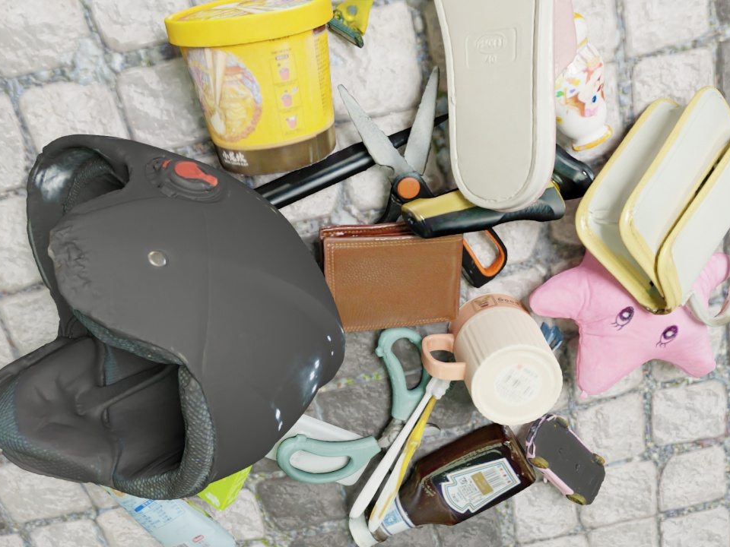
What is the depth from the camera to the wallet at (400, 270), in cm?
60.3
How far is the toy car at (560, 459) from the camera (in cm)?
70.8
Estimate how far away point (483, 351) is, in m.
0.584
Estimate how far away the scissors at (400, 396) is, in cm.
66.6
